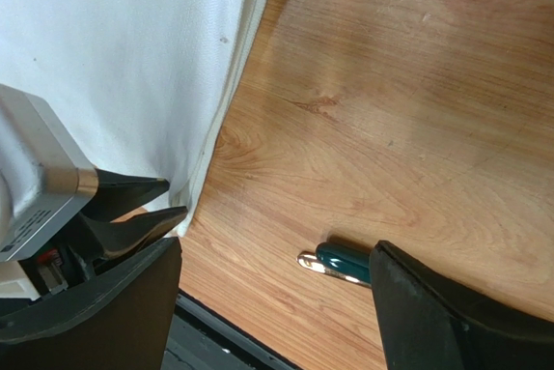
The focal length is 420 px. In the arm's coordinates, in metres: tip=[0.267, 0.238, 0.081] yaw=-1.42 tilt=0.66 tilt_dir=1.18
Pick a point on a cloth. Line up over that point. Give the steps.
Cloth: pixel (121, 42)
Going straight down, the gripper lands at: (355, 170)
Offset right in the image: about -0.153 m
Offset up in the image: about 0.044 m
Image right, in the arm's axes = (cos(yaw), sin(yaw)) = (cos(-1.42), sin(-1.42)) = (0.150, -0.989)
Image up, in the arm's axes = (-sin(yaw), cos(yaw)) = (0.989, 0.150)
Move = offset right * image right + offset up * image up = -0.153 * (0.150, -0.989) + 0.044 * (0.989, 0.150) = (0.021, 0.158) m
Target = tip + move = (0.267, 0.238) + (0.021, 0.158) = (0.288, 0.396) m
Distance to move = sqrt(0.021^2 + 0.158^2) = 0.159 m
Already lined up (within 0.02 m)? 0.159 >= 0.02, so no
